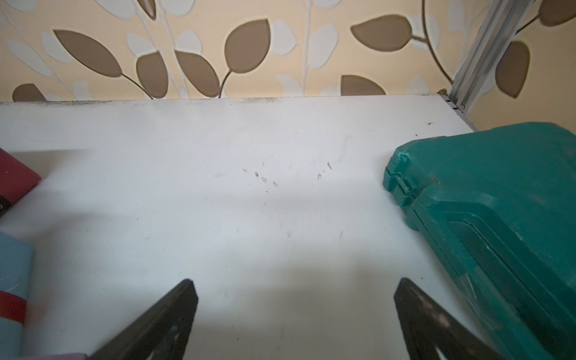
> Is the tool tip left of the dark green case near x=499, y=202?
yep
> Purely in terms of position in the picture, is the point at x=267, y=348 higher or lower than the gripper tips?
lower
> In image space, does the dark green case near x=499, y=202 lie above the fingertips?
yep
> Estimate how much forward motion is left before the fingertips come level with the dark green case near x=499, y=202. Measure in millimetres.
74 millimeters
